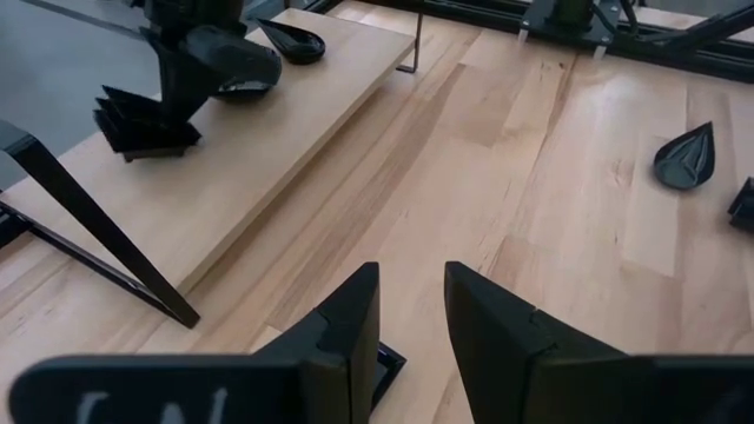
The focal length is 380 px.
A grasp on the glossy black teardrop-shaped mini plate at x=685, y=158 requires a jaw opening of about 0.06 meters.
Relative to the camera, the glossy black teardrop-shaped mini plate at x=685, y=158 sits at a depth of 0.38 meters.
